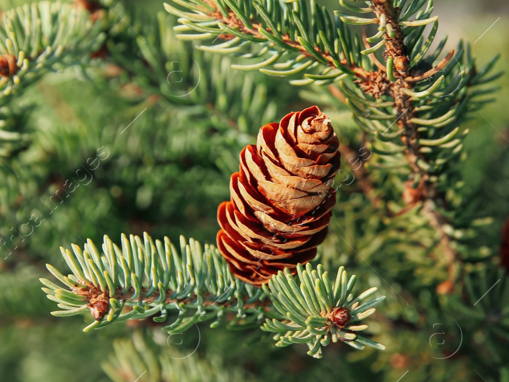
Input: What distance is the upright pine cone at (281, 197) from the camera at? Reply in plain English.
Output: The depth of the upright pine cone at (281, 197) is 210 mm.
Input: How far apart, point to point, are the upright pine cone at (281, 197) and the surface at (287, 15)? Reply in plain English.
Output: The straight-line distance between the upright pine cone at (281, 197) and the surface at (287, 15) is 40 mm.
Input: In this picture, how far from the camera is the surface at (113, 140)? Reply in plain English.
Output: The distance from the camera to the surface at (113, 140) is 296 mm.
